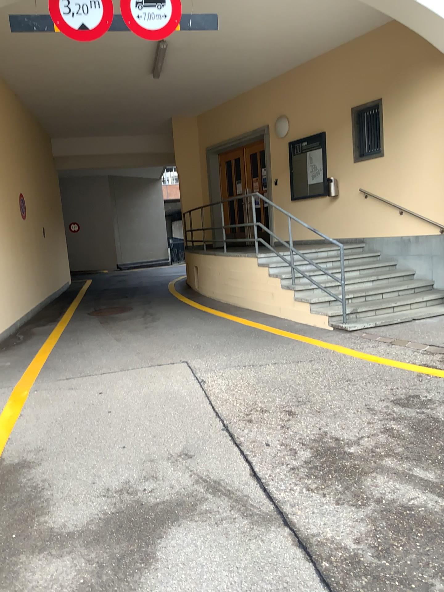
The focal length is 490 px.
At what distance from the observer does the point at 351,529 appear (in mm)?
2428

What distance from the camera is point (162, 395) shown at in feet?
14.4

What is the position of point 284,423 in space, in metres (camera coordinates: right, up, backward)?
(0.47, -0.99, -3.66)

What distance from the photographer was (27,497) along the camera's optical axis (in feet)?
9.64

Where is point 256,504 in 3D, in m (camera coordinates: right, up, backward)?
(0.20, -1.17, -2.69)

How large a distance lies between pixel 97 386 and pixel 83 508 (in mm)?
2007

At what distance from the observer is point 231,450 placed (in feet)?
10.8

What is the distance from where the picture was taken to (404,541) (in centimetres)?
231

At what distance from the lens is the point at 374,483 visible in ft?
9.18

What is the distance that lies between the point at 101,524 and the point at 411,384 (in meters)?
2.86

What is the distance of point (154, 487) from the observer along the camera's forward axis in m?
2.93

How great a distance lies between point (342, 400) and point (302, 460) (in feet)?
3.42

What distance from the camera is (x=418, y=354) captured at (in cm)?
497

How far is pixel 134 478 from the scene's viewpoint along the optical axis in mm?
3045

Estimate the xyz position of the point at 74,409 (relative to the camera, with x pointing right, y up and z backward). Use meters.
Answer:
(-1.25, -1.02, -4.19)
